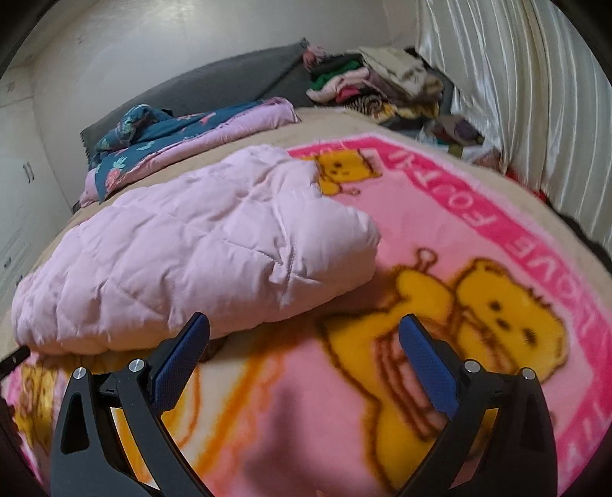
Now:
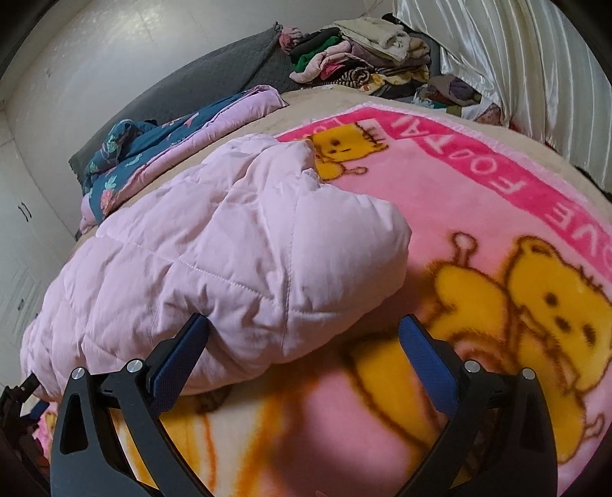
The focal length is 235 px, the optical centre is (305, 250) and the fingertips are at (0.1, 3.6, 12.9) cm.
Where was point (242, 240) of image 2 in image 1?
[264, 225]
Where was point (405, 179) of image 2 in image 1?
[389, 203]
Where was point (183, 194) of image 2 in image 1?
[213, 185]
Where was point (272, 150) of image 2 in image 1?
[288, 165]
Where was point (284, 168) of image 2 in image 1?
[297, 180]
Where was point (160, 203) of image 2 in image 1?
[192, 188]
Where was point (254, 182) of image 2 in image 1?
[271, 187]
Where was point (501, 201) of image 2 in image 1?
[468, 230]
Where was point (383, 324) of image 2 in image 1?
[353, 306]
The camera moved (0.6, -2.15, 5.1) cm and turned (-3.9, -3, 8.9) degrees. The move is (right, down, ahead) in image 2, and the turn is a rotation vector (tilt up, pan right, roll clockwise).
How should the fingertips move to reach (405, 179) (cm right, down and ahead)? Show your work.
Same point in image 1: (389, 203)
Lens distortion: too large to triangulate
Depth by eye ~ 24.0 cm
Right of the camera ~ 11.3 cm
Down from the camera ~ -8.0 cm
Offset = (right, down, depth) - fingertips = (11.3, -8.0, 24.0) - (0.1, 3.6, 12.9) = (11.2, -11.6, 11.1) cm
Between the fingers? no
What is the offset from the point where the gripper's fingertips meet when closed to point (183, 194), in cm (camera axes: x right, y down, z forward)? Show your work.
Same point in image 1: (213, 185)
Lens distortion: too large to triangulate
Depth by eye ~ 16.2 cm
Right of the camera ~ -9.5 cm
Down from the camera ~ -4.4 cm
Offset = (right, down, depth) - fingertips = (-9.5, -4.4, 16.2) - (0.1, 3.6, 12.9) = (-9.6, -8.0, 3.3) cm
Between the fingers? no
